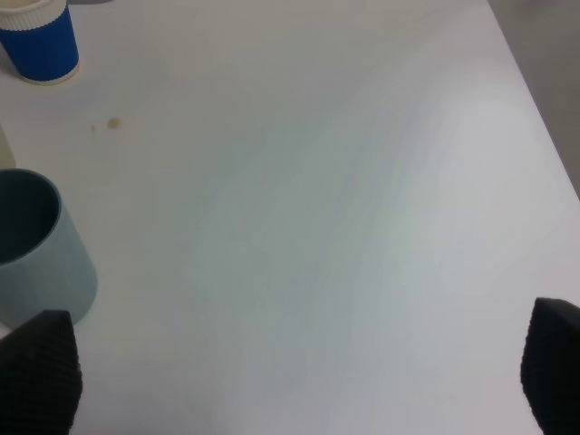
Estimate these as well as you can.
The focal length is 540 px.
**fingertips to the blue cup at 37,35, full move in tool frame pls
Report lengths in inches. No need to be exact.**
8 inches left / 2 inches up / 15 inches forward

